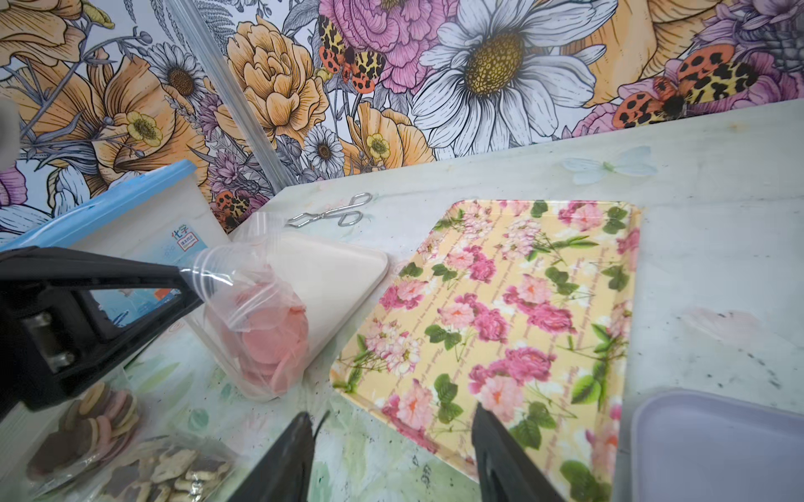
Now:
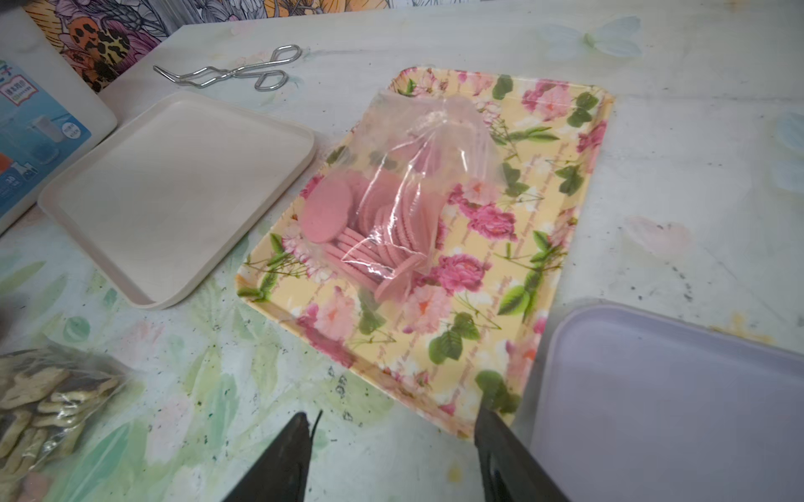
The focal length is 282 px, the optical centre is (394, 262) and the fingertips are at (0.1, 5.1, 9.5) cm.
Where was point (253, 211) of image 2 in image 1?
[341, 317]
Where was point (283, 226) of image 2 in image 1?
[366, 328]
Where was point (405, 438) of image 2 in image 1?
out of view
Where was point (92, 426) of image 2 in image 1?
out of view
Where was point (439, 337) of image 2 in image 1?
[516, 426]
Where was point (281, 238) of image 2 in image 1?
[364, 338]
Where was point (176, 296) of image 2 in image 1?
[280, 389]
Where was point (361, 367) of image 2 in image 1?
[446, 454]
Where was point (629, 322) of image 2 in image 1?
[713, 409]
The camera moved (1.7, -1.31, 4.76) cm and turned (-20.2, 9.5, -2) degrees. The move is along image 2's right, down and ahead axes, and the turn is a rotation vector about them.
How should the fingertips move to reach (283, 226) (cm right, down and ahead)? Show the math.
Same point in image 1: (366, 328)
Lens distortion: small
With the camera's turn undone = (366, 328) rotated by (20.2, -9.5, 2) degrees = (317, 226)
Disparity in x = 317 - 283 = 34 px
Pixels from centre = 317 - 394 = -77 px
Depth = (focal length * move right - pixels from centre * move ahead) / disparity = (282 * 1.7 - (-77) * 4.76) / 34 = (479.4 - (-366.52)) / 34 = 845.92 / 34 = 24.9 cm
Right of the camera: about -9.8 cm
Down from the camera: about -2.9 cm
Offset = (right, down, depth) - fingertips = (-9.8, -2.9, 24.9) - (0.1, 5.1, 9.5) = (-9.9, -8.0, 15.4) cm
If I closed now, would that point be between the fingertips? no
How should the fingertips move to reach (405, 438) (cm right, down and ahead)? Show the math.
Same point in image 1: out of view, so can't triangulate
Depth by eye: about 16.1 cm
Right of the camera: about 0.6 cm
Down from the camera: about 9.4 cm
Offset = (right, down, depth) - fingertips = (0.6, 9.4, 16.1) - (0.1, 5.1, 9.5) = (0.5, 4.3, 6.6) cm
If I closed now, would that point be between the fingertips? no
